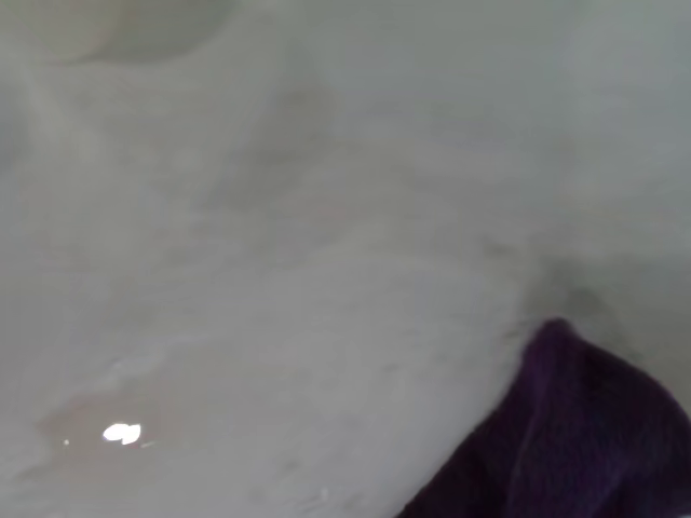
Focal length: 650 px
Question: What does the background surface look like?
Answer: Pale greyish-white, smudged and shiny in places

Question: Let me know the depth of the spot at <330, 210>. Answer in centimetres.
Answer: Approx. 21.0 cm.

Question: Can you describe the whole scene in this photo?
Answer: A dark purple piece of fabric comes into view at the lower right, over a pale greyish-white surface with faint smudges. A bright glint of light shows at the lower left, and part of a pale rounded shape is visible at the upper left. The picture is rather blurry.

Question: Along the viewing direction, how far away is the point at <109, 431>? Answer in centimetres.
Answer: Approx. 20.3 cm.

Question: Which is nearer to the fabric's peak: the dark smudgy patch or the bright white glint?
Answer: The dark smudgy patch is right next to the fabric's peak.

